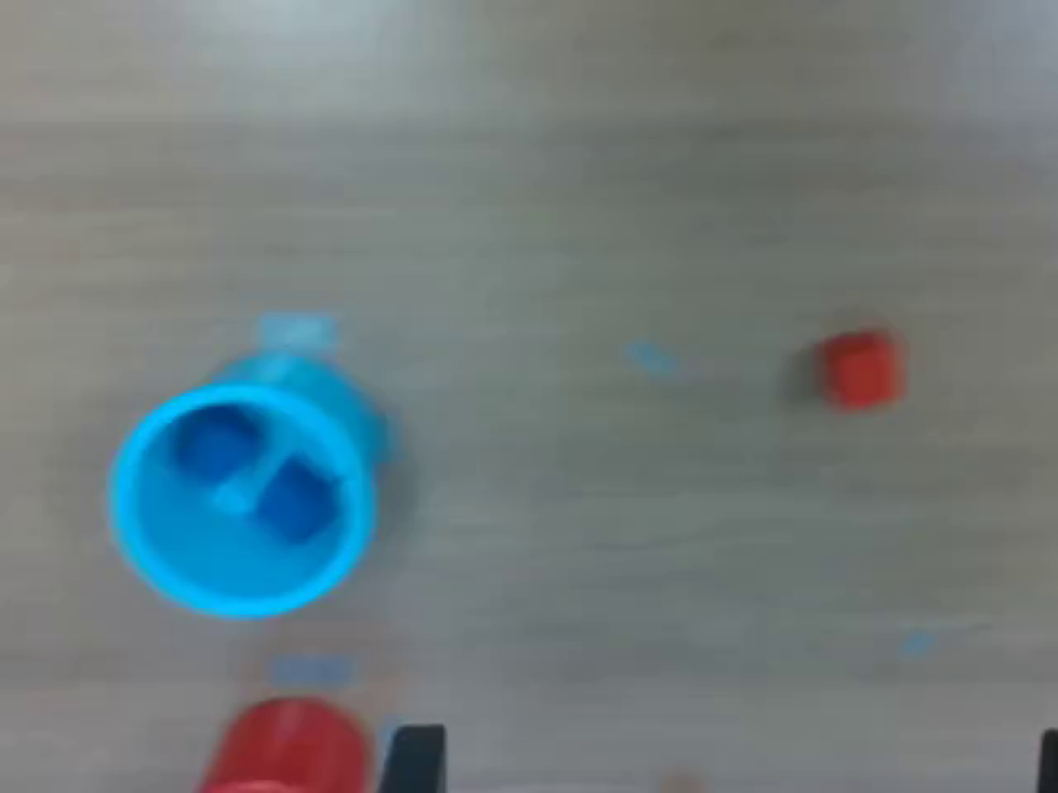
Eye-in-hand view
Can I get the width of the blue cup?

Maybe 4.6 inches.

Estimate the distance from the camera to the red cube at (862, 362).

It's roughly 17.0 inches from the lens.

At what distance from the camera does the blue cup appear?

Roughly 18.5 inches.

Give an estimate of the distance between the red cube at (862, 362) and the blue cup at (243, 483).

That's roughly 11.1 inches.

